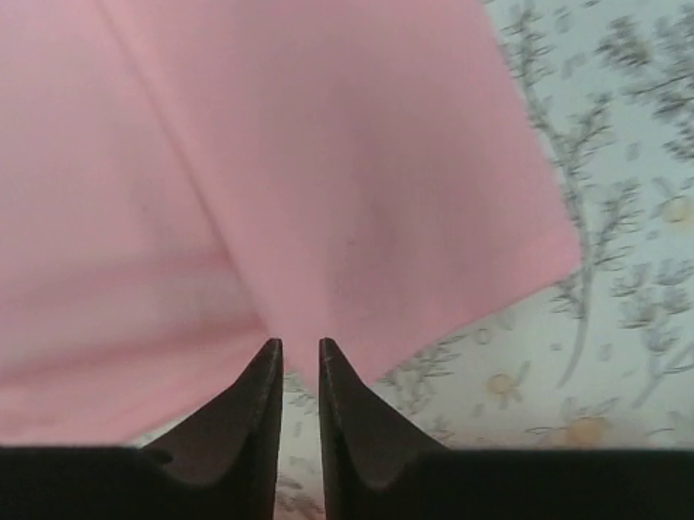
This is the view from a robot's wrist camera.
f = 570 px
(1) Is the point at [191, 181] out past 100 millimetres from the camera?
Solution: yes
(2) What's the range from the camera to the point at [344, 210]?
Solution: 204 millimetres
(3) At what distance from the camera does the point at [122, 155] appear?
Solution: 196 millimetres
(4) Let me check the distance from the point at [562, 299] to the point at [122, 155].
Solution: 169 millimetres
(5) What is the distance between the camera and the point at [251, 458]?
Solution: 76 millimetres
(6) nearer the camera? the point at [671, 433] or the point at [299, 174]
Solution: the point at [299, 174]
(7) how far apart the point at [191, 181] and the point at [299, 174]
Solution: 38 millimetres
